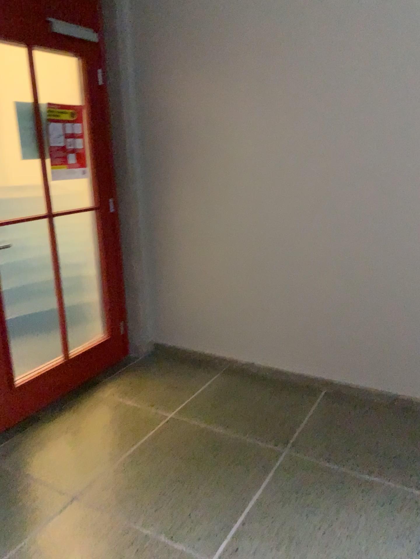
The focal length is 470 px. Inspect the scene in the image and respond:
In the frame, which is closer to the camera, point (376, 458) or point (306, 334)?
point (376, 458)

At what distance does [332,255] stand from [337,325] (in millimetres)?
422

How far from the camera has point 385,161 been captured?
2.39 meters

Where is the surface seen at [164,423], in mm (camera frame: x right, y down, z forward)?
(-242, 810, 2508)

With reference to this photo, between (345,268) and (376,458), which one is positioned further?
(345,268)

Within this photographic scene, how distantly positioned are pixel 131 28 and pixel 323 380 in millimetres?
2510

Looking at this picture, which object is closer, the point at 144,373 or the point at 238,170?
the point at 238,170

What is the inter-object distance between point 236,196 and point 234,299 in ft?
2.20

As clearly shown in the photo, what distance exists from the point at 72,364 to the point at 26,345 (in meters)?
0.40

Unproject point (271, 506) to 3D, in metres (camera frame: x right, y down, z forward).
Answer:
(0.25, 0.96, 1.90)

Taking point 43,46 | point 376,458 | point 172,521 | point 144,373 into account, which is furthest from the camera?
point 144,373

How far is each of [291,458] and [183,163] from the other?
187cm

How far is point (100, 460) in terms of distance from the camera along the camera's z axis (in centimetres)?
221

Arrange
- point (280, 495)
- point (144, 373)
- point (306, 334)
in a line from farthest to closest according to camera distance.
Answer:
point (144, 373)
point (306, 334)
point (280, 495)

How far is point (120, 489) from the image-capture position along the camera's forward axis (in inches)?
79.7

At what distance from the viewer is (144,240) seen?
3.31 m

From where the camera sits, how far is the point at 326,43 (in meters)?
2.40

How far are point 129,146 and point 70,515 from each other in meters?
2.19

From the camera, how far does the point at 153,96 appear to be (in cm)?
301

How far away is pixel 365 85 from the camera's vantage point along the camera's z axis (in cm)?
235

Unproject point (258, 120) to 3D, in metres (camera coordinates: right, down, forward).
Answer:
(0.28, -0.88, 2.68)

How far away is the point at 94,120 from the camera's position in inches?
113

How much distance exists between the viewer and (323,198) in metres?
2.61
